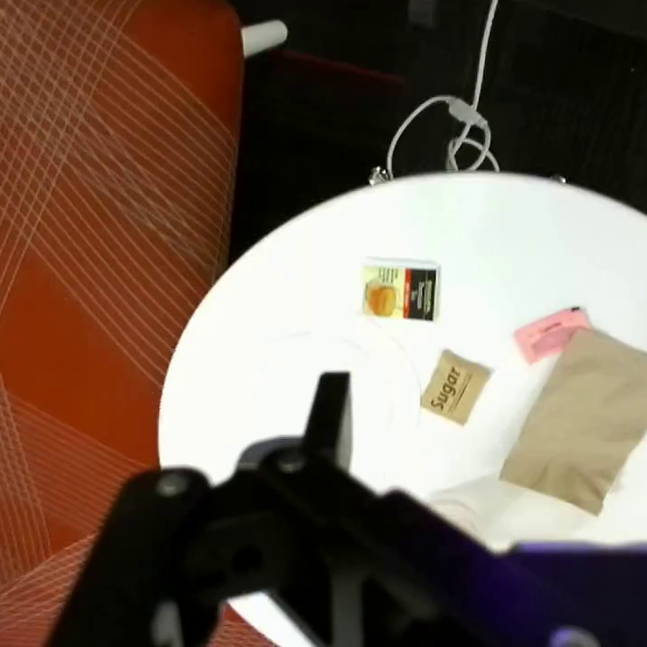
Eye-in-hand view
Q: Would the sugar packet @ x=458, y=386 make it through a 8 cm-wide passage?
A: Yes
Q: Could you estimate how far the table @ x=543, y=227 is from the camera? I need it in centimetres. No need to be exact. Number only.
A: 54
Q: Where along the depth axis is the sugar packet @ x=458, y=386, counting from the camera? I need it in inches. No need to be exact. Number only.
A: 24
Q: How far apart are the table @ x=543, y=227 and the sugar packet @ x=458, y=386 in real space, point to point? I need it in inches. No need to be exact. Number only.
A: 6
